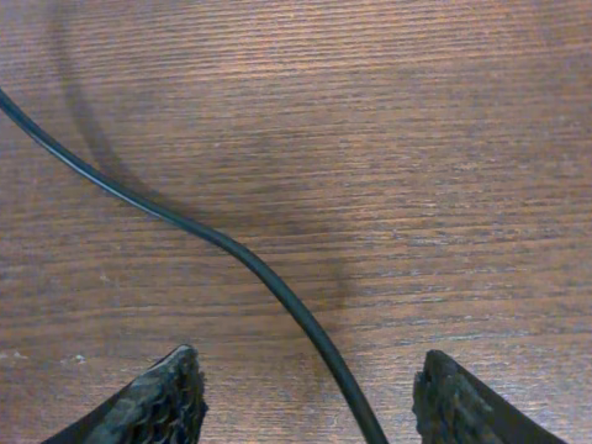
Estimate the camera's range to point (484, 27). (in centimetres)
16.0 centimetres
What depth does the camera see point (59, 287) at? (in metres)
0.150 metres
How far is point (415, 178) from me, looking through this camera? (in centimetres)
14.9 centimetres
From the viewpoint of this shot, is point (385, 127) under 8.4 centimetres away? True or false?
False
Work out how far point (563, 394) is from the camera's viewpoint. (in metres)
0.128 metres
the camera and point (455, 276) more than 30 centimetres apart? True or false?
False
